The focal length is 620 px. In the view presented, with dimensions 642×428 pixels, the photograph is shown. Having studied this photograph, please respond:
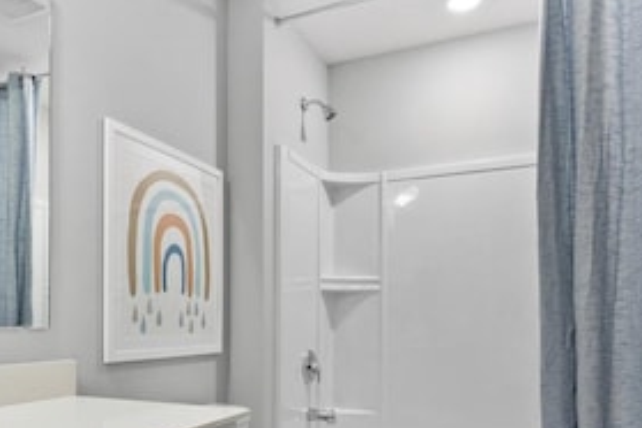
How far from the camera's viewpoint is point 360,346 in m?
3.23

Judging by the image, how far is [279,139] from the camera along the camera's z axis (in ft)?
9.24

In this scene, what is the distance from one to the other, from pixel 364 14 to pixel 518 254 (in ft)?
4.28

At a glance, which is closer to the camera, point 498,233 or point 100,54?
point 100,54

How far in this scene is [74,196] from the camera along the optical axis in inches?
68.1

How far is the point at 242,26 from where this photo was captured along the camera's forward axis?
276 cm

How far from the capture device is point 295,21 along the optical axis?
3033 mm

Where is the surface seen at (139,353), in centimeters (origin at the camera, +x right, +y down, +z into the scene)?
(-59, 45, 189)

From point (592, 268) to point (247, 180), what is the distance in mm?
1294

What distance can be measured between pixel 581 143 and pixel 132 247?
1.51m

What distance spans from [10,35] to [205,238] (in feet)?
3.36

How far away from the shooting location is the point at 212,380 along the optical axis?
7.75 ft

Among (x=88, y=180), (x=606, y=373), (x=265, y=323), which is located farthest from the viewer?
(x=265, y=323)

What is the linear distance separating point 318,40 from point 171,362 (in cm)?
187

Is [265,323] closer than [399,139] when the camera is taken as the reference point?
Yes

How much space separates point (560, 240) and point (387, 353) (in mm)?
1170

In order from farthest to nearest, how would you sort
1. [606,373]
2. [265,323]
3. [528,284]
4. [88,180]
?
[528,284] → [265,323] → [606,373] → [88,180]

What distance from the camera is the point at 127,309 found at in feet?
6.12

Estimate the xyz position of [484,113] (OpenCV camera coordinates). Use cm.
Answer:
(76, -45, 327)

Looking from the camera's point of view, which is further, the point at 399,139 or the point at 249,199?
the point at 399,139

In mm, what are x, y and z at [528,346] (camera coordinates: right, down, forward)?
(933, 629, 2957)

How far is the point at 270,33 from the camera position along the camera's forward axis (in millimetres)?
2805

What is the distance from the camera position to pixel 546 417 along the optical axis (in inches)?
85.0
